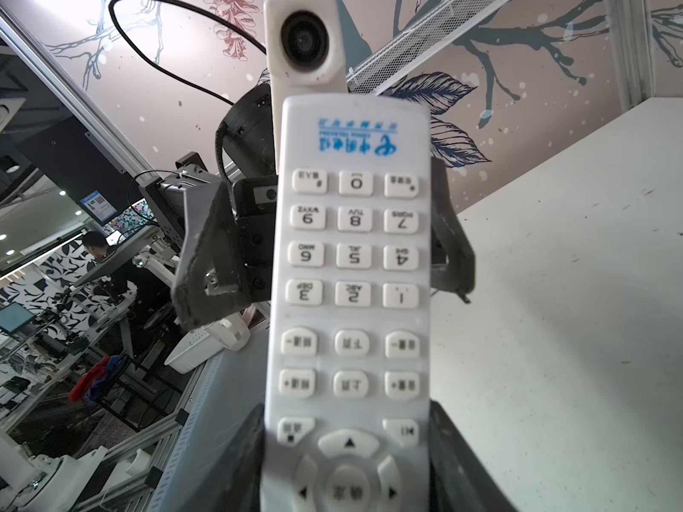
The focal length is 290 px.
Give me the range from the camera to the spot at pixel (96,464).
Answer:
Approximately 75.8 cm
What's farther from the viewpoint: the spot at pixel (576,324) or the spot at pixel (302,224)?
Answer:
The spot at pixel (576,324)
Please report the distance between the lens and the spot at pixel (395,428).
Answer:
Approximately 8.0 cm
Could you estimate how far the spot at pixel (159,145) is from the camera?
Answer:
Approximately 67.2 cm
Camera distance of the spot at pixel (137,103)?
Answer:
Approximately 63.3 cm
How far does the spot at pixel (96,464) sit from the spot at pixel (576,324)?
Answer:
Approximately 109.0 cm
